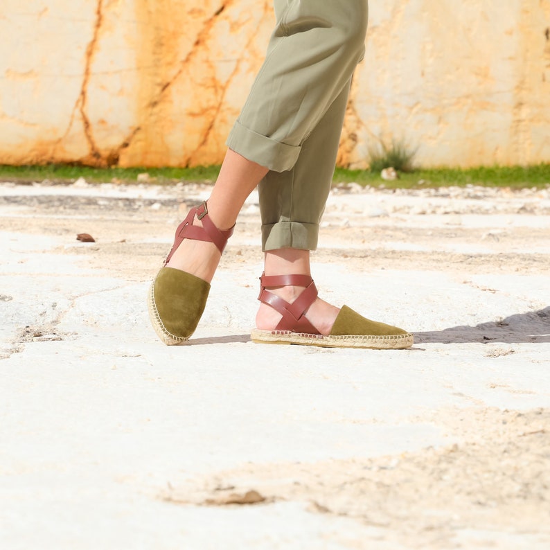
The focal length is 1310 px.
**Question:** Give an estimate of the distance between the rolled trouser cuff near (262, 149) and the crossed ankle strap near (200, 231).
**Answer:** 0.18 m

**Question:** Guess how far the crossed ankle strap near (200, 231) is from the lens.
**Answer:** 2.07 m

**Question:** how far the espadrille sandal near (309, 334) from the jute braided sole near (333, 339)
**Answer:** 0.04 m

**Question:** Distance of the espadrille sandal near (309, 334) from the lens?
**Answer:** 2.12 m

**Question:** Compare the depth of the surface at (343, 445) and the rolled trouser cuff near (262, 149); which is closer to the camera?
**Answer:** The surface at (343, 445)

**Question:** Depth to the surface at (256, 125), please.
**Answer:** 1.98 m

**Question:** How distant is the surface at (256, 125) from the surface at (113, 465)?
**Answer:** 0.68 m

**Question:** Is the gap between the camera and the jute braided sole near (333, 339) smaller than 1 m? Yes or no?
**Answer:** No

